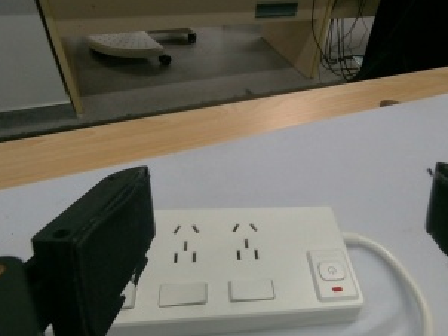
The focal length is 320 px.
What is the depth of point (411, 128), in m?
0.423
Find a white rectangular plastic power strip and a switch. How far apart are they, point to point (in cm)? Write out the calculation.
White rectangular plastic power strip: at (248, 269), depth ≈ 22.4 cm
Switch: at (181, 293), depth ≈ 20.5 cm
Difference in the image plane ≈ 4.3 cm
Depth difference = 22.4 − 20.5 = 1.9 cm
Straight-line distance = √(difference in the image plane² + depth difference²) = √(4.3² + 1.9²) = 4.7 cm
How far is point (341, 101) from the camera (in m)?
0.494
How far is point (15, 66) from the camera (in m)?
1.149
